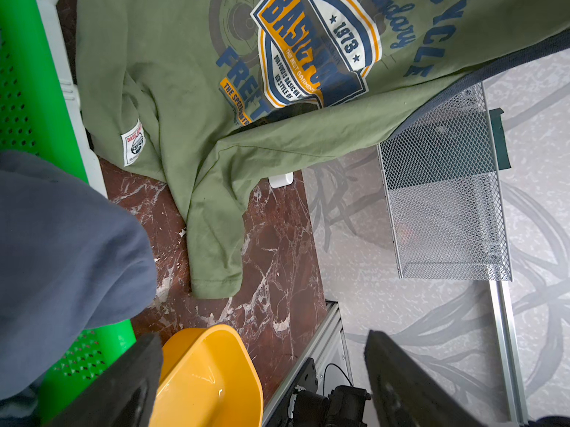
to reach the small white label the gripper should move how much each direction in its frame
Round it.
13 cm left, 3 cm up and 19 cm forward.
Self-check: in my camera frame, up or down to aim at the bright green perforated plastic basket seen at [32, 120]?
Up.
Question for the scene: gripper goes 4 cm ahead in its facing direction — is the bright green perforated plastic basket still beyond it? (yes/no)
Yes.
How far does the bright green perforated plastic basket sit to either side of the jaws? Round it.
14 cm left.
